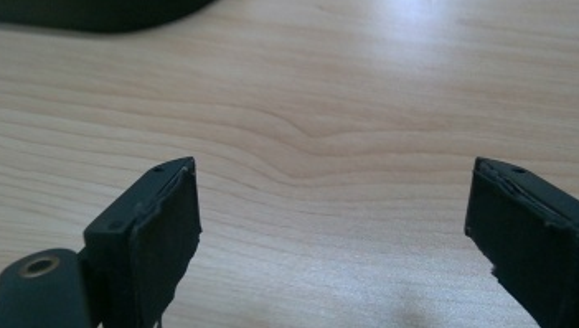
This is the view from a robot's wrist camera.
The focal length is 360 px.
- What depth does the camera see the surface at (319, 37) at? Measure in cm.
= 22.0
- What depth does the camera see the surface at (225, 28) at? Measure in cm.
= 23.3
- What depth does the camera see the surface at (27, 7) at? Measure in cm.
= 24.5
- What depth does the camera see the surface at (307, 229) at? Measure in cm.
= 15.3
- What depth does the camera see the surface at (426, 220) at? Measure in cm.
= 15.0
- What depth does the camera see the surface at (449, 229) at? Measure in cm.
= 14.7
- Guess how far the surface at (240, 48) is from the lens. Measure in cm.
= 22.1
